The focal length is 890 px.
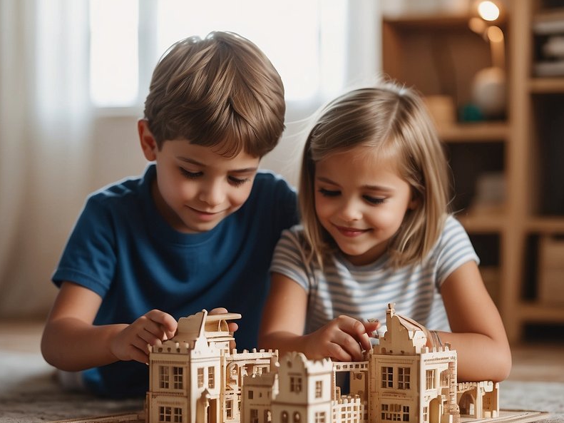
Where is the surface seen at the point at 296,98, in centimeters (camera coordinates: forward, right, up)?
(294, 5, 37)

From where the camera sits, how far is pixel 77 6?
310 centimetres

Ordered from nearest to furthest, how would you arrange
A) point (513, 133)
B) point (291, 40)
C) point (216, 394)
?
point (216, 394), point (513, 133), point (291, 40)

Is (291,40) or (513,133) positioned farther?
(291,40)

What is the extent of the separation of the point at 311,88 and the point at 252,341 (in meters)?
1.60

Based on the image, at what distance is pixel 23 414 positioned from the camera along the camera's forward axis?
120 centimetres

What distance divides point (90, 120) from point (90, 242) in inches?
74.5

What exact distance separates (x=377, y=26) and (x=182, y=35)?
674 mm

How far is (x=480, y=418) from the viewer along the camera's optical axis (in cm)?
110

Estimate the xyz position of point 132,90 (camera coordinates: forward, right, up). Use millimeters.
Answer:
(3138, -523, 423)

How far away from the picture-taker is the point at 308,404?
2.86ft

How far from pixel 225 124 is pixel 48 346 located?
1.27ft

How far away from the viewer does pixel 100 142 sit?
10.3 feet

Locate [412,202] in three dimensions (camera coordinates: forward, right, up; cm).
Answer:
(129, 19, 1)

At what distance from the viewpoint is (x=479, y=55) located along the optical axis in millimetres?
2761

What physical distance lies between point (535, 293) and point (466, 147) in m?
0.49

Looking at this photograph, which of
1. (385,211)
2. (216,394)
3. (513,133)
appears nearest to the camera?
(216,394)

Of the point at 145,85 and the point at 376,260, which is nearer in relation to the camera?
the point at 376,260

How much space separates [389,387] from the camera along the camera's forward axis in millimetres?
1016

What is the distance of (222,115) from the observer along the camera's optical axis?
1.16m

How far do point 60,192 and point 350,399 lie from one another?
230 centimetres

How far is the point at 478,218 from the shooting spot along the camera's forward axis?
7.96 ft
